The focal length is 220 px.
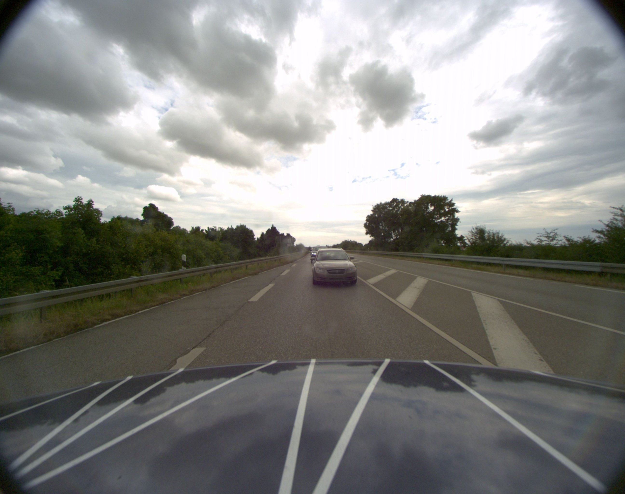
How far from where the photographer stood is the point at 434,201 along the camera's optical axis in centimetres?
2922

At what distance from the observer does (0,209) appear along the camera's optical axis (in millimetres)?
11238

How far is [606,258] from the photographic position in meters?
8.71

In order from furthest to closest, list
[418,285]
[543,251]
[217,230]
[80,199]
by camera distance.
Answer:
[217,230]
[80,199]
[543,251]
[418,285]

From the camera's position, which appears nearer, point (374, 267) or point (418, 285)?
point (418, 285)

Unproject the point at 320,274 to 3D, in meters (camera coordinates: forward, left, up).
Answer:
(8.57, -0.25, -0.99)

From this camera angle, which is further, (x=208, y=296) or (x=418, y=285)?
(x=418, y=285)

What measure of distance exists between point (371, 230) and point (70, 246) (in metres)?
36.0

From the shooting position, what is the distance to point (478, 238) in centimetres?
1521

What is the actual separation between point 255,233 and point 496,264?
52.9 metres

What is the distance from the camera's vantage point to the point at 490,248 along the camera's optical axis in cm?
1444

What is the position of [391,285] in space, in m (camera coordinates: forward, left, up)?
(9.00, -3.21, -1.47)

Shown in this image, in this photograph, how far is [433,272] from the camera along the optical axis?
41.3ft

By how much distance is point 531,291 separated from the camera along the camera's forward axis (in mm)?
7217

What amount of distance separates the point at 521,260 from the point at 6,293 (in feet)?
82.4

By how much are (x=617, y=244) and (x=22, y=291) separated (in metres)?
25.2

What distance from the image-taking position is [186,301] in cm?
709

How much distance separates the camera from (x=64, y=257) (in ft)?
43.8

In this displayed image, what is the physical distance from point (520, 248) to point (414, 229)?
56.6ft

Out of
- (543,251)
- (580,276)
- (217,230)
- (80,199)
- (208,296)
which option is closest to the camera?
(208,296)

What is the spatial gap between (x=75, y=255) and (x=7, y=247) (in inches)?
104

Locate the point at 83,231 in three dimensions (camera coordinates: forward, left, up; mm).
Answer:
(14091, 14762, 1166)

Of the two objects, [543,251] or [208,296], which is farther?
[543,251]
